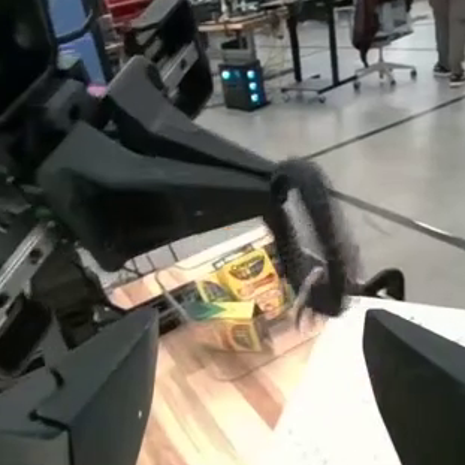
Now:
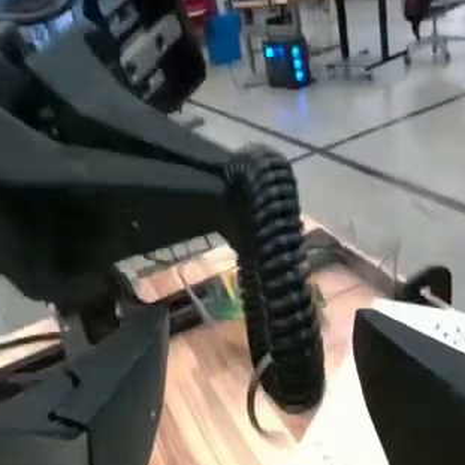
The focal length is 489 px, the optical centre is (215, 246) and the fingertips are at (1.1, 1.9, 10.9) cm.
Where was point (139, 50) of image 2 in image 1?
[170, 73]
